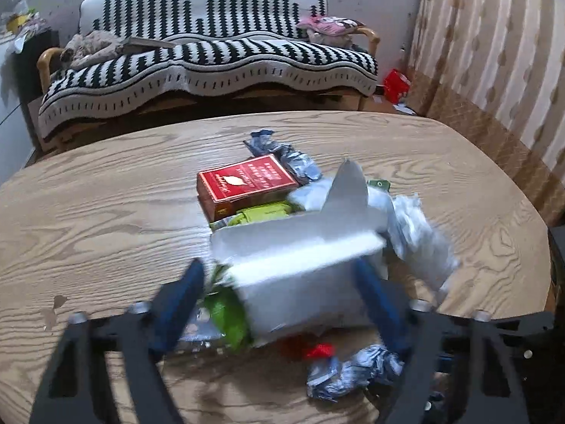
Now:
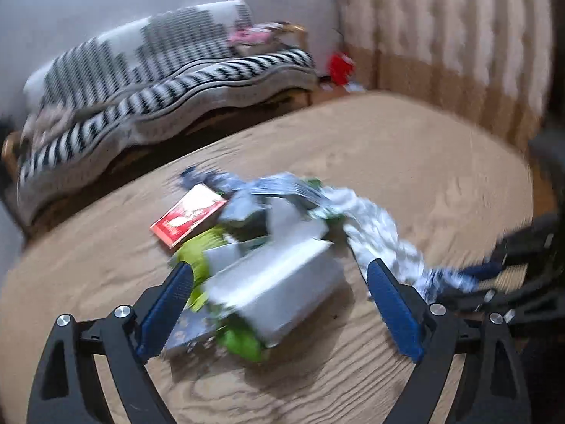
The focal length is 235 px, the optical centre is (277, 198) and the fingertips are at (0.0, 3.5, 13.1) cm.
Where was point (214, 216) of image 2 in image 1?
[280, 192]
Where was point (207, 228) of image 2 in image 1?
[267, 202]
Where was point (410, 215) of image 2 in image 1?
[461, 249]
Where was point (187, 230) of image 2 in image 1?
[240, 194]
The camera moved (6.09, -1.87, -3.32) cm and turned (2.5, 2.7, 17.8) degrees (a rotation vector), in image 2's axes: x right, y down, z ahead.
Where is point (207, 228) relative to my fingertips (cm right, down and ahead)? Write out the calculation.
Match in image 1: (267, 202)
Lens distortion: small
With the camera's turn undone = (267, 202) rotated by (-2.5, -2.7, -17.8) degrees = (259, 217)
Disparity in x = 259 − 207 = 52 px
Pixels from centre = 259 − 277 = -18 px
Depth = (focal length × move right − pixels from centre × move ahead) ÷ disparity = (235 × 6.09 − (-18) × (-3.32)) ÷ 52 = (1431.15 − 59.76) ÷ 52 = 1371.39 ÷ 52 = 26.4 cm
Right of the camera ≈ -8.1 cm
Down from the camera ≈ 3.5 cm
From the fingertips = (right, down, depth) − fingertips = (-8.1, 3.5, 26.4) − (0.0, 3.5, 13.1) = (-8.1, 0.0, 13.3) cm
Between the fingers? no
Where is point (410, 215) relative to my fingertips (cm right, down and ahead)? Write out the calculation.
Match in image 1: (461, 249)
Lens distortion: too large to triangulate
Depth ≈ 26.3 cm
Right of the camera ≈ 16.8 cm
Down from the camera ≈ 2.1 cm
From the fingertips = (right, down, depth) − fingertips = (16.8, 2.1, 26.3) − (0.0, 3.5, 13.1) = (16.8, -1.4, 13.2) cm
Between the fingers? no
